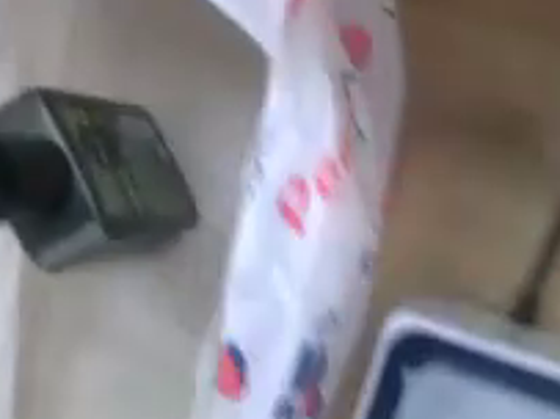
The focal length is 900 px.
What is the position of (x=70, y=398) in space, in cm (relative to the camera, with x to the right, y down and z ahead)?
(-9.7, 8.8, 41.6)

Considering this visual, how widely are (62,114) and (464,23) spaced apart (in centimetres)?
17.1

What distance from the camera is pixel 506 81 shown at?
37.2cm

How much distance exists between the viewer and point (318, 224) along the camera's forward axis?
0.264 metres

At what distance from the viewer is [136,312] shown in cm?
40.7

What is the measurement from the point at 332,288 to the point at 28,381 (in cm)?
19.9

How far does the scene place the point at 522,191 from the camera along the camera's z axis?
36.8 centimetres

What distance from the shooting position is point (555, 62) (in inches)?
14.45

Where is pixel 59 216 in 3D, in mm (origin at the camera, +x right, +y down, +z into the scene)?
(-76, 2, 307)

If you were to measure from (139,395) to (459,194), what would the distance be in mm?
166

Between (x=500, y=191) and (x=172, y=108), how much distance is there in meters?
0.145

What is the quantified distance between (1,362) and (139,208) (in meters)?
0.108

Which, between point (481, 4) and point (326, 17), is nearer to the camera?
point (326, 17)

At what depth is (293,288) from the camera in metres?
0.268

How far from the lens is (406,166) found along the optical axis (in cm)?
38.2

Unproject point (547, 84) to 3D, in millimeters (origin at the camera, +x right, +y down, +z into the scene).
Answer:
(107, -50, 368)

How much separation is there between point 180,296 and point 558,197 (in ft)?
0.540

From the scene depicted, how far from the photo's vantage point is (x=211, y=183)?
0.397m

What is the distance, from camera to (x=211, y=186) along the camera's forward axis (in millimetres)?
397
